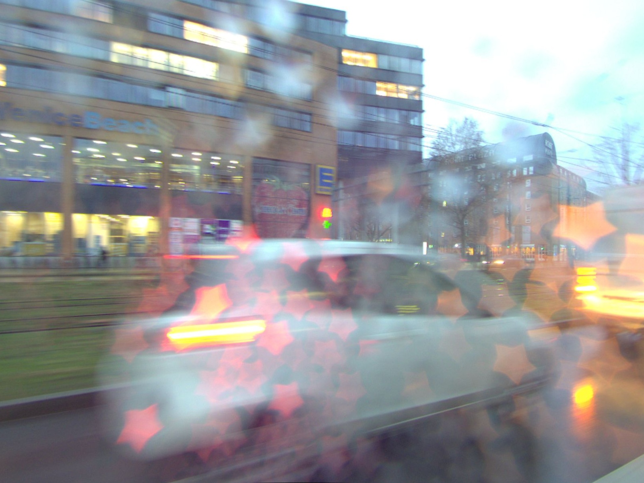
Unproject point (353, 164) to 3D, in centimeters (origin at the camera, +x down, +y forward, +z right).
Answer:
(-898, 4814, 372)

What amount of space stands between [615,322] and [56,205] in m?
36.9

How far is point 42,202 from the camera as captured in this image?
3127cm

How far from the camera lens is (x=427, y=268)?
101 inches

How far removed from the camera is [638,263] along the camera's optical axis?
6118 mm

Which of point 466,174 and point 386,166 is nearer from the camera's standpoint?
point 386,166

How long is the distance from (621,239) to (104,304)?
11.3 m

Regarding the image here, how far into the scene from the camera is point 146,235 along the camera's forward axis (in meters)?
34.4

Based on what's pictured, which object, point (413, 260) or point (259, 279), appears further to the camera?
point (413, 260)

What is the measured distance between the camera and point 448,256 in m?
2.97

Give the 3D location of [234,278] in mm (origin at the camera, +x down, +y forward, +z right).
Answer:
(210, 2289, -511)

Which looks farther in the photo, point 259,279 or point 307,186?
point 307,186

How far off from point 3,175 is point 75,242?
7.17 meters

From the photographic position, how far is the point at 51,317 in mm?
8182

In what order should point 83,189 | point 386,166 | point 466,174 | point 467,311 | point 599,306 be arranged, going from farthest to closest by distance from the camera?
point 466,174 > point 386,166 > point 83,189 > point 599,306 > point 467,311

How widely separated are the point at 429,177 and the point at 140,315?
22.0 m

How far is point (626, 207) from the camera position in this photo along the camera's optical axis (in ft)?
20.6

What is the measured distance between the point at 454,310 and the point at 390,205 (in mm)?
48457

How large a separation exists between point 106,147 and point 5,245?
35.6 feet

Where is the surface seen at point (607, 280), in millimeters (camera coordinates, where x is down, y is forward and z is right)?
(556, 6012, 4170)

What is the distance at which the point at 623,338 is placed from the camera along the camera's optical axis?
20.2 ft

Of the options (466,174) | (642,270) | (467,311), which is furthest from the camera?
(466,174)

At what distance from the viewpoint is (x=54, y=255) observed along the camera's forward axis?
29.6m
